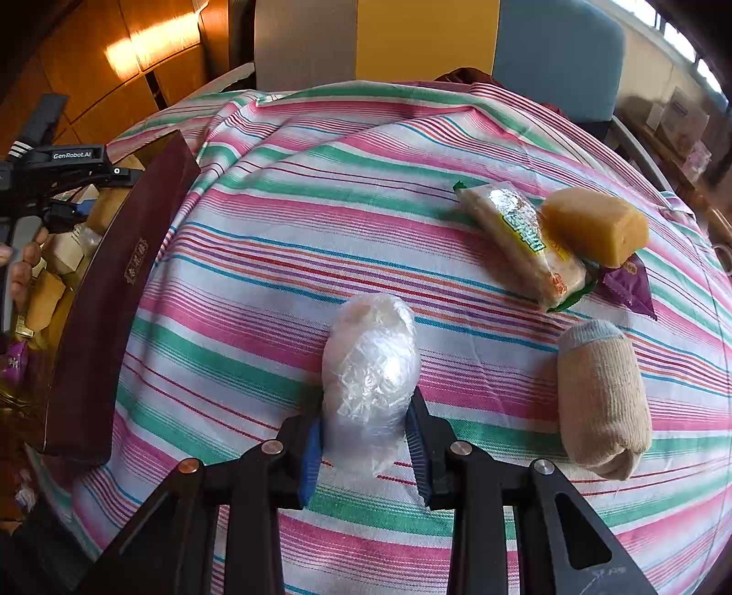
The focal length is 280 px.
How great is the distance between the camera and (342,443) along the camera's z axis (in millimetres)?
95

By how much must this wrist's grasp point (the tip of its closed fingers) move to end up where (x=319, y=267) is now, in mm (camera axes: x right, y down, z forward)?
(-27, -66, 27)

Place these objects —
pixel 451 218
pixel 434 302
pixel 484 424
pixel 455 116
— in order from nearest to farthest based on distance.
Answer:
pixel 484 424, pixel 434 302, pixel 451 218, pixel 455 116

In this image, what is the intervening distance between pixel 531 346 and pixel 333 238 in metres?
0.131

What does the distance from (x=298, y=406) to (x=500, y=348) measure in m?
0.104

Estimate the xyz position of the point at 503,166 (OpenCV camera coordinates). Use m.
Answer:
(0.123, -0.138, 0.202)

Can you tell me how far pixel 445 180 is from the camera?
0.622 feet

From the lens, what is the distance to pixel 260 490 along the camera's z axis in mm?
59

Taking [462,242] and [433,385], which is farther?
[462,242]

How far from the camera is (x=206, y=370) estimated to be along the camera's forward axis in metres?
0.130

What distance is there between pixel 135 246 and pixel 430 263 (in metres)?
0.196

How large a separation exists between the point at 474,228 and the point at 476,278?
41mm

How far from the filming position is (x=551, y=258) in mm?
136

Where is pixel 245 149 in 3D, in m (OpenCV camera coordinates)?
(-0.122, -0.175, 0.232)

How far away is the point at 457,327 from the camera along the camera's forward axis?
0.459ft

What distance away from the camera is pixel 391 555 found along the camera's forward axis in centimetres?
9.1

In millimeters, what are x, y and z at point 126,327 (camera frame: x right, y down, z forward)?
(-155, 4, 135)

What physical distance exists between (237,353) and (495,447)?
136 mm

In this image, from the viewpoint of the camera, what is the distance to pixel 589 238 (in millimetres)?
126

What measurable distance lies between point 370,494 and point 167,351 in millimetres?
127

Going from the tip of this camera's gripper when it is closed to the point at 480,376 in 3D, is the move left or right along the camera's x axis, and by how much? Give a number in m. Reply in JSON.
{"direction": "right", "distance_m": 0.055}

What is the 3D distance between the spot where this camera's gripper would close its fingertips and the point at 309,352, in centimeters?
3.6

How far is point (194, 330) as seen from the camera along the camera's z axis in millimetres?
137

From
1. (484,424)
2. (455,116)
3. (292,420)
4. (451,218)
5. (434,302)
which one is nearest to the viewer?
(292,420)

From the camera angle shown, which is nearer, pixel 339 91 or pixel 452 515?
pixel 452 515

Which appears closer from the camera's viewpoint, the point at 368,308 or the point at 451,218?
the point at 368,308

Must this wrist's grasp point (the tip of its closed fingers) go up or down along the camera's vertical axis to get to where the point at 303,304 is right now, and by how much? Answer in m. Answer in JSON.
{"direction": "up", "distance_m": 0.045}
